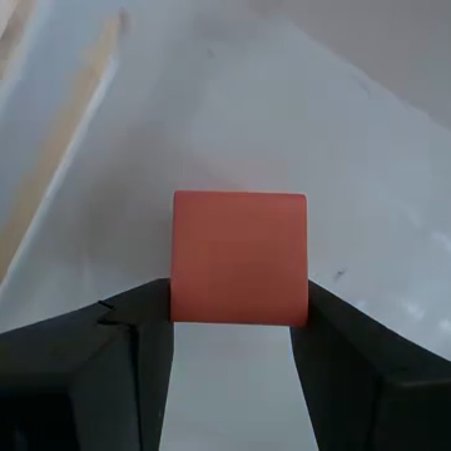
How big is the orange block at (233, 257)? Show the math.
True size: about 2.8 cm
Edge pixels: (171, 255), (306, 260)
Apparent size = sqrt((306 - 171)^2 + (260 - 255)^2) = 135 px
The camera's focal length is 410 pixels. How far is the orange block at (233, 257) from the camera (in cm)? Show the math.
Distance = focal length * true size / apparent size = 410 * 2.8 / 135 = 8.5 cm
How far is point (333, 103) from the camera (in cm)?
12.4
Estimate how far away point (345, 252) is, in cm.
14.0
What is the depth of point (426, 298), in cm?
15.3
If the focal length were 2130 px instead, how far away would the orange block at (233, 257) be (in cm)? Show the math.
Distance = focal length * true size / apparent size = 2130 * 2.8 / 135 = 44.2 cm
